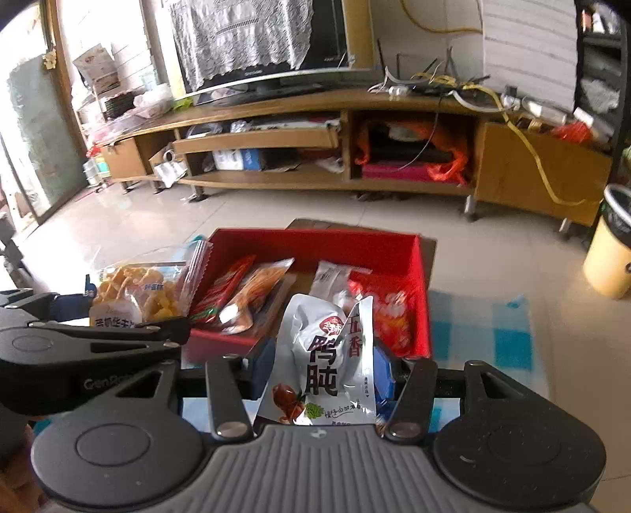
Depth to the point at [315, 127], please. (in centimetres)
It's about 77.0 cm away.
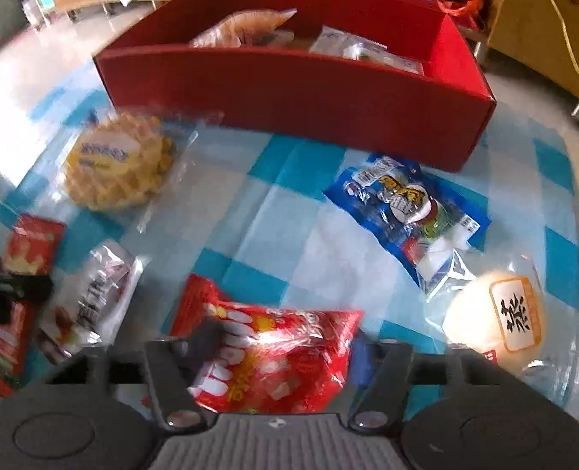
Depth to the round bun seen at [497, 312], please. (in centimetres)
It's about 11.9 cm away.
